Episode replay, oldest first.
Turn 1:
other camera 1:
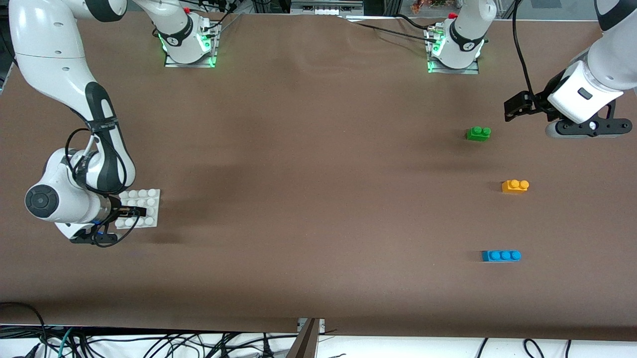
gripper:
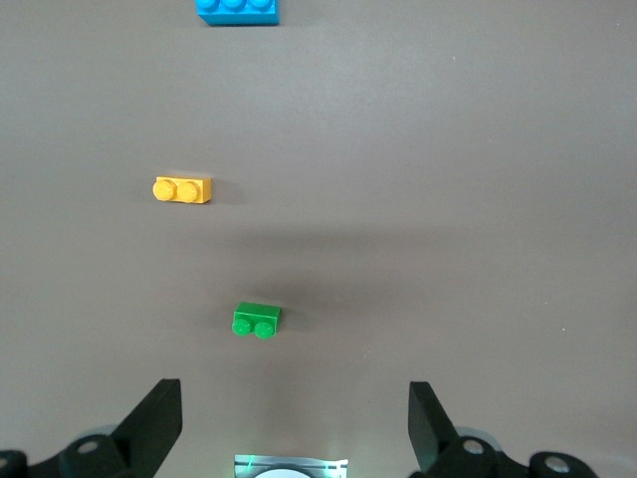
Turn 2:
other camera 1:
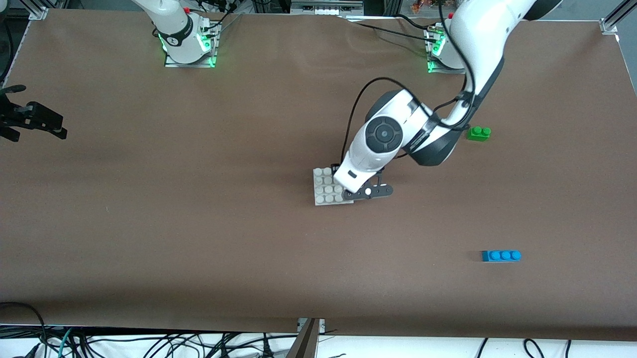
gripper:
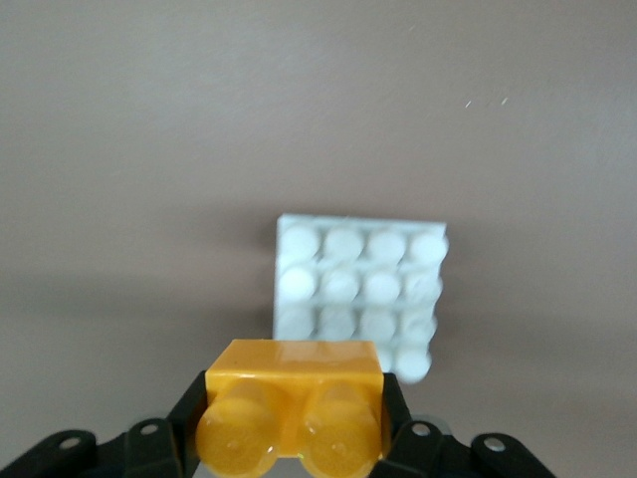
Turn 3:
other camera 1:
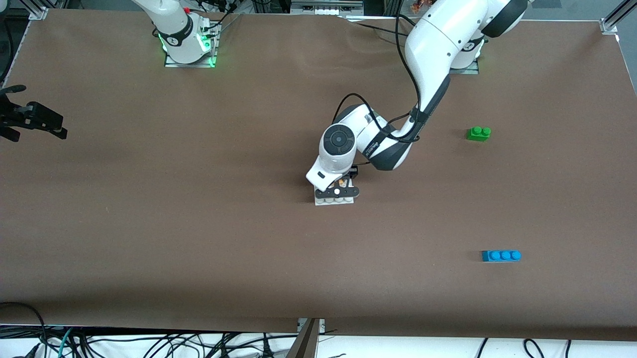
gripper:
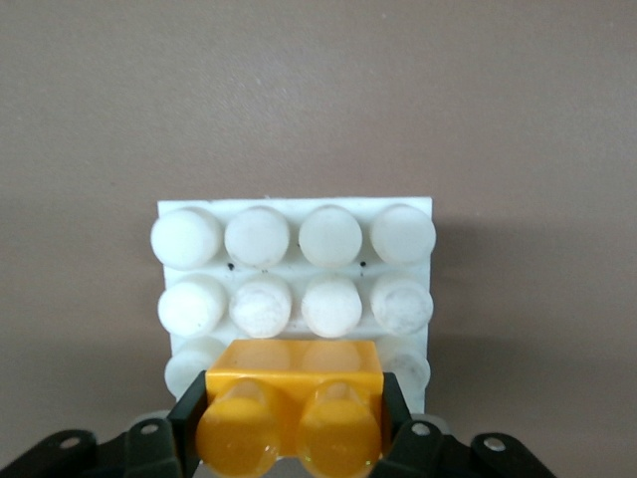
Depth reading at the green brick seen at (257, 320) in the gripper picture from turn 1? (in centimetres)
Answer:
54
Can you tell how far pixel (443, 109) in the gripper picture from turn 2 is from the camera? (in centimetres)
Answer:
28
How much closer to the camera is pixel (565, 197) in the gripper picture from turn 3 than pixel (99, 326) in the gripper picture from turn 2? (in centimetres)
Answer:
11
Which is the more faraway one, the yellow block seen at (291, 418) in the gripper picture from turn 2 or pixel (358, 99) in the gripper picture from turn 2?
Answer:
pixel (358, 99) in the gripper picture from turn 2
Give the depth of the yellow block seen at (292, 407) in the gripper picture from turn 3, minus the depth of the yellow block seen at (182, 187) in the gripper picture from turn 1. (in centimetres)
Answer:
-36
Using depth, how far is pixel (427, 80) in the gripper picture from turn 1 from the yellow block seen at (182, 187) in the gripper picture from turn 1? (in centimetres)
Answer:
35
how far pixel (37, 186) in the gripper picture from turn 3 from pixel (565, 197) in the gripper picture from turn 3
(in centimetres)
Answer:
25
